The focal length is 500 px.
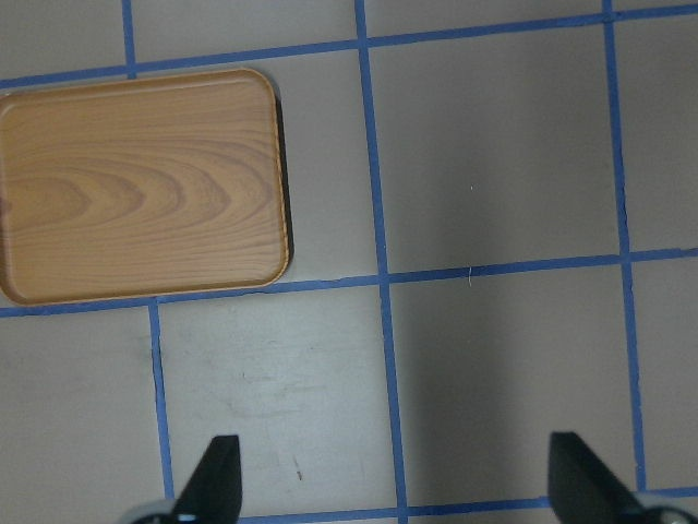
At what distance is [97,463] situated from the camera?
1.748 ft

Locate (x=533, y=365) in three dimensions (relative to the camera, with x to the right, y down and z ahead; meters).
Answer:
(0.182, 0.105, 0.509)

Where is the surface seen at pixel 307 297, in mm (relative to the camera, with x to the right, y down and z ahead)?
(-48, 37, 520)

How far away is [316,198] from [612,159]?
298 mm

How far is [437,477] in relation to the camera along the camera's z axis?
51.5 centimetres

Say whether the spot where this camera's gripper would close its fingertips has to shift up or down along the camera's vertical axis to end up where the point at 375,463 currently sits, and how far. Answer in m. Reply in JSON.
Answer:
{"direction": "down", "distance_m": 0.149}

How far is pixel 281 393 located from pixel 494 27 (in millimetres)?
430

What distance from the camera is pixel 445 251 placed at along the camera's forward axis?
51.2 cm

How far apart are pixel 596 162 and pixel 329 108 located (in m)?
0.273

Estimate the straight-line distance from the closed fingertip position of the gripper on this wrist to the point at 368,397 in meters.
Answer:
0.367

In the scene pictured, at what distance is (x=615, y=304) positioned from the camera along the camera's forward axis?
50.4 centimetres

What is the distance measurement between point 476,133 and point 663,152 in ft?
0.610

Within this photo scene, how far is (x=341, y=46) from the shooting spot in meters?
0.515

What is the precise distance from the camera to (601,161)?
1.650ft

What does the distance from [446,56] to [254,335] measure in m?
0.346

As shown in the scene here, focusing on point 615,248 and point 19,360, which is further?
point 19,360

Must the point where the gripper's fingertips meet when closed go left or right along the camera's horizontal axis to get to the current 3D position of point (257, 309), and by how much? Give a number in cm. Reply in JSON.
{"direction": "left", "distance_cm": 11.1}

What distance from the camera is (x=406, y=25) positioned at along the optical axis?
512mm

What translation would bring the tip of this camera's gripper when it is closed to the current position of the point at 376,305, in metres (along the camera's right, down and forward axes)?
(0.012, -0.013, 0.356)

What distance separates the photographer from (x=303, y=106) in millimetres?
518

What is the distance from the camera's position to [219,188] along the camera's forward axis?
0.522 m

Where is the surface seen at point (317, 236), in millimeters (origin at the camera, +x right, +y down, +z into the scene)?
(-37, -25, 518)

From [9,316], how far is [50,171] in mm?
160
